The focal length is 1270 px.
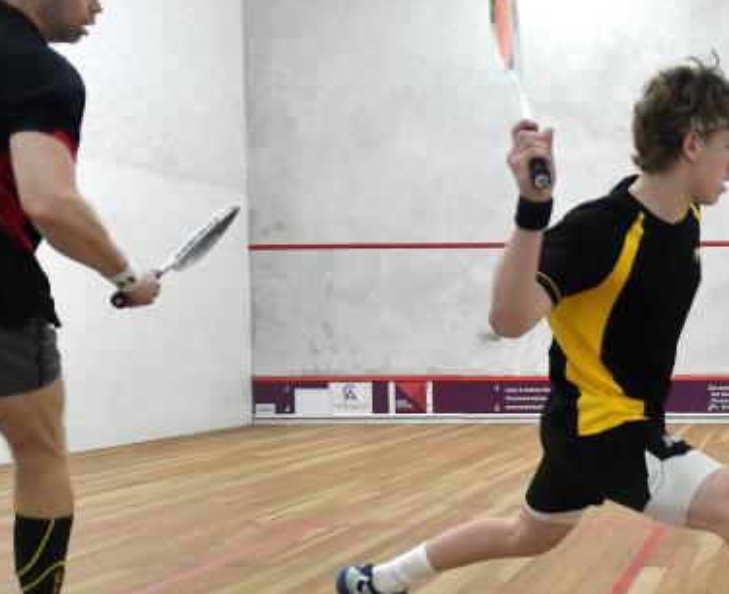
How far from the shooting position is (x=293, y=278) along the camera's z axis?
7.00m

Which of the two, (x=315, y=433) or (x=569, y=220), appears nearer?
(x=569, y=220)

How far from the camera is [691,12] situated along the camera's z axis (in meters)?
6.66

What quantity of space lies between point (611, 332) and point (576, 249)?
0.53 feet

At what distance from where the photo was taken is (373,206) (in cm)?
693

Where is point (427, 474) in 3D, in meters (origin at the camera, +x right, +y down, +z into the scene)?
(0.23, 0.66, 4.70)

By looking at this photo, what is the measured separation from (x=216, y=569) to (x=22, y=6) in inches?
60.9

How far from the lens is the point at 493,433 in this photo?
6.24m

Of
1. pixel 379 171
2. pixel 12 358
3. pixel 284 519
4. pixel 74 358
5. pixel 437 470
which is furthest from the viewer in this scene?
pixel 379 171

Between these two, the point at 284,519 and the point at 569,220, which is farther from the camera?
the point at 284,519

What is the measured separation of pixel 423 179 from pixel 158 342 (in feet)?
5.57

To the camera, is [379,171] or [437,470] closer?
[437,470]

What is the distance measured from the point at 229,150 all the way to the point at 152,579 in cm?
422

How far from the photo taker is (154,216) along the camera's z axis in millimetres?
6210

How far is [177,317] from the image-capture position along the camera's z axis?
6443 millimetres

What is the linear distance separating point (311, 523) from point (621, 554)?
3.17 ft

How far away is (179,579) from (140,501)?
129 cm

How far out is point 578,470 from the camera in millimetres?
1774

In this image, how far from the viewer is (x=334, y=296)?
6965mm

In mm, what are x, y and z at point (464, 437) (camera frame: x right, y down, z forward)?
(480, 676, 6062)

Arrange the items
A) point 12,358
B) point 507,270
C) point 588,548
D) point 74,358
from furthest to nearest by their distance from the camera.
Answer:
point 74,358 → point 588,548 → point 12,358 → point 507,270

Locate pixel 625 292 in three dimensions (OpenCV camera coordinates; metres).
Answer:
(0.35, -0.01, 1.71)

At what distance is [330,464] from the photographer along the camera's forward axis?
505cm
